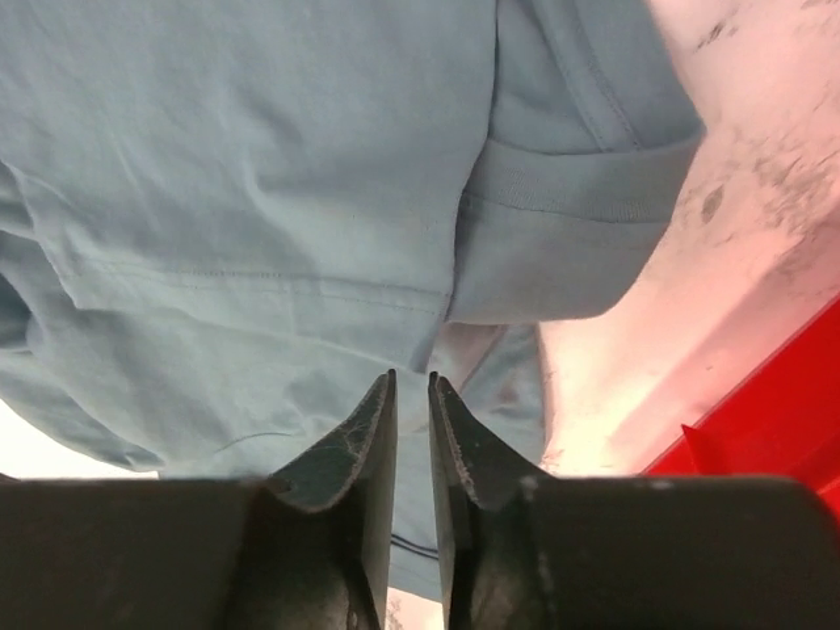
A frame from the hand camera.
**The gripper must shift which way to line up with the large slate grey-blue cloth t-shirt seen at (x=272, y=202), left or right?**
From what I can see, left.

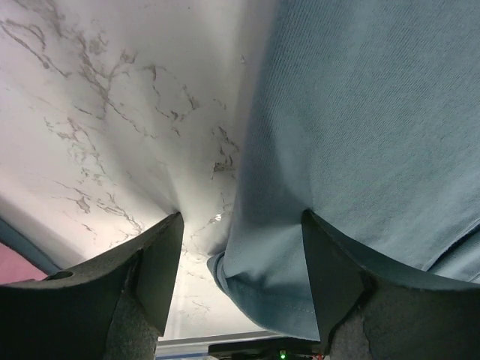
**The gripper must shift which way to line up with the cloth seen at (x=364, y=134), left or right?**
From what I can see, right.

